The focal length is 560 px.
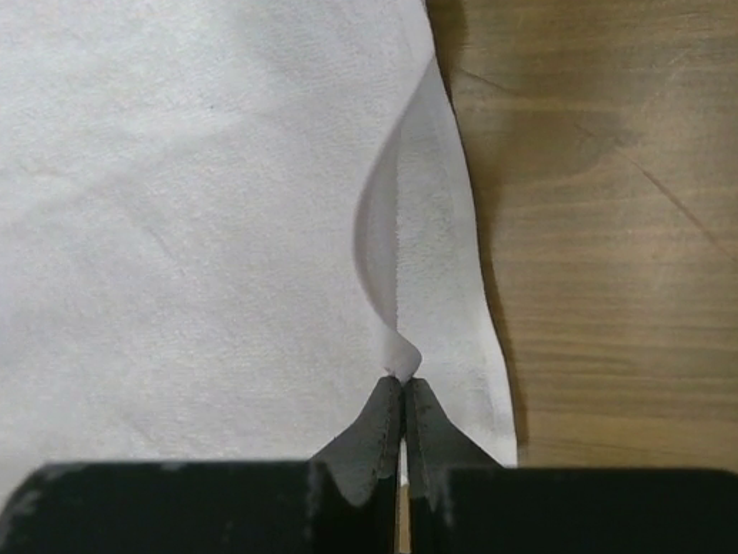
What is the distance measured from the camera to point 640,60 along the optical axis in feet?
0.644

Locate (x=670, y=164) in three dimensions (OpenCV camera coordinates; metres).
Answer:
(0.120, -0.045, 0.211)

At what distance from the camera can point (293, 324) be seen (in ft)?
0.933

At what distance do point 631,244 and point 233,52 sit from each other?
0.185 meters

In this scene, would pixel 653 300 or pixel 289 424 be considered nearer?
pixel 653 300

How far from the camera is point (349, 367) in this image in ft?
0.944

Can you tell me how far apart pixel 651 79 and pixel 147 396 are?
312 mm

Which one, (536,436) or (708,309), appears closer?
(708,309)

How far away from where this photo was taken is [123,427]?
355 millimetres

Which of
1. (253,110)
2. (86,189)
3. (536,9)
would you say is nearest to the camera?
(536,9)

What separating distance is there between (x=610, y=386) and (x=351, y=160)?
162mm

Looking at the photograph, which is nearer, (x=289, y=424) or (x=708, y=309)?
(x=708, y=309)

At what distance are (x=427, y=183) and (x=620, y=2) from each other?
0.098 m

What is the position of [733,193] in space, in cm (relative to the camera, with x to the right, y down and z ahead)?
(14.5, -3.4, 20.8)

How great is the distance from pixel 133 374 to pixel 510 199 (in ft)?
0.792

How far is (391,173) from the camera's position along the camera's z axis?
0.243m

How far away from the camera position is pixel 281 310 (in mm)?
282

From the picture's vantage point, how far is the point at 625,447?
262 millimetres

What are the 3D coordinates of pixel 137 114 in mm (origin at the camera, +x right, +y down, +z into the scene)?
(-104, -74, 256)

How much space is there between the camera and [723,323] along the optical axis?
0.750 feet

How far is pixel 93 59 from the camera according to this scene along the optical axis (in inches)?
9.86

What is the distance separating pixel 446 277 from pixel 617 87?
106mm

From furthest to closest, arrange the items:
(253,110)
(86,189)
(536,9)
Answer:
(86,189), (253,110), (536,9)
